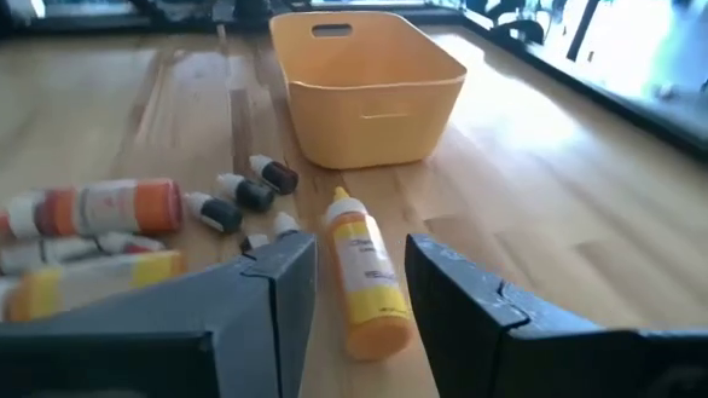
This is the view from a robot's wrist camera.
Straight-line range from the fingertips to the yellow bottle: 3.6 inches.
